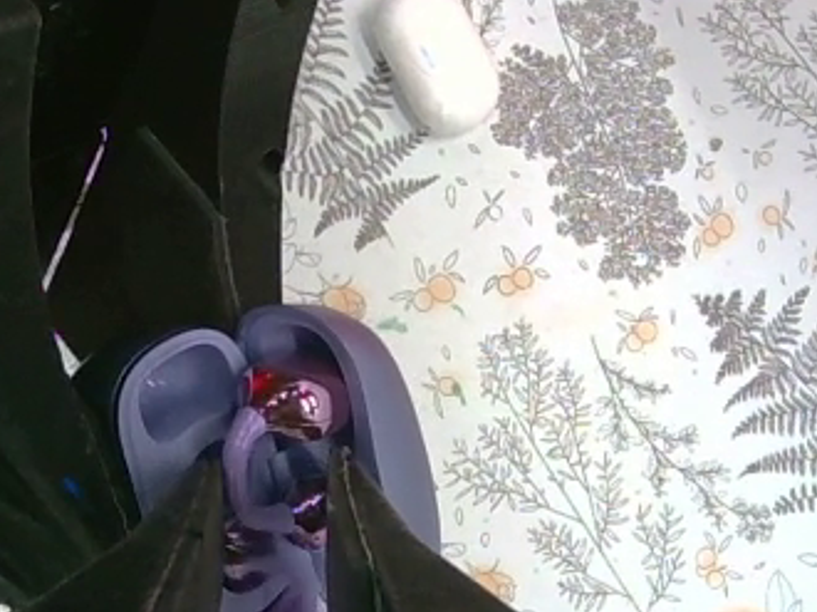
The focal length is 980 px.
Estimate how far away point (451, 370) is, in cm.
43.0
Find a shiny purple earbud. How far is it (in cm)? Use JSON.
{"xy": [278, 499], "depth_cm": 15.5}
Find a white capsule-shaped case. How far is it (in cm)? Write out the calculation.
Position in the image: (436, 50)
Edges: (393, 79), (480, 36)
Size in pixels = √((480 - 393)² + (79 - 36)²) = 97 px
Real size ≈ 4.0 cm
Depth = focal length · real size / size in pixels = 980 · 4.0 / 97 = 40.4 cm
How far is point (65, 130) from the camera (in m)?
0.155
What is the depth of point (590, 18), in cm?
43.7
